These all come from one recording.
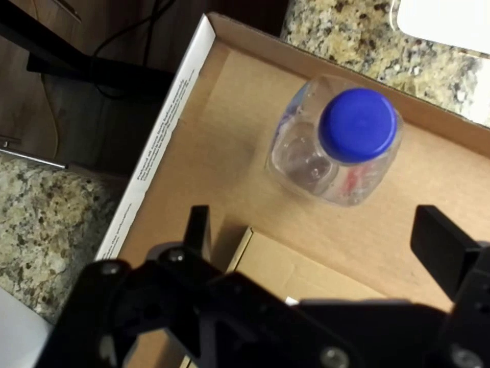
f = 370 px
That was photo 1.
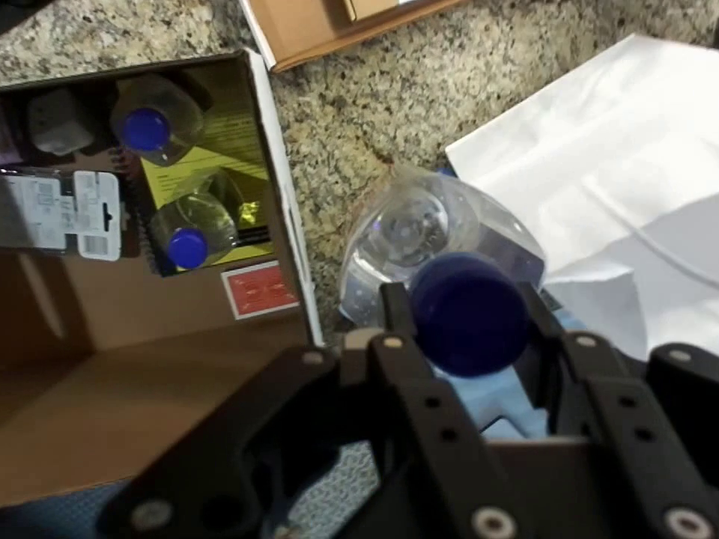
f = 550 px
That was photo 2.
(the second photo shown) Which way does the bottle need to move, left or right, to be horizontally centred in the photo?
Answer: Right.
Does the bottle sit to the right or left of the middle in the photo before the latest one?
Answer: Right.
